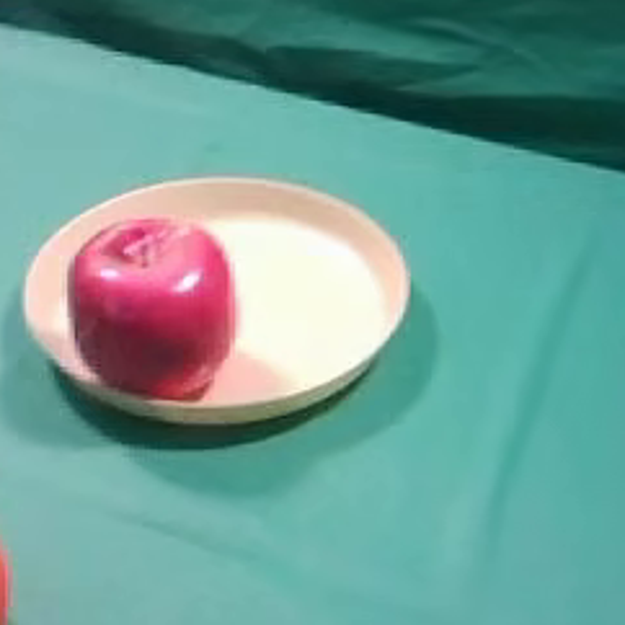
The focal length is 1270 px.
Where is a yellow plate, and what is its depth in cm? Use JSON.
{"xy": [324, 285], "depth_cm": 64.8}
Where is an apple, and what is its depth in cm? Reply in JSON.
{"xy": [151, 282], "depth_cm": 53.6}
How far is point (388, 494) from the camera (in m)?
0.55
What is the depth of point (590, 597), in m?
0.51
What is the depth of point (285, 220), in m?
0.68
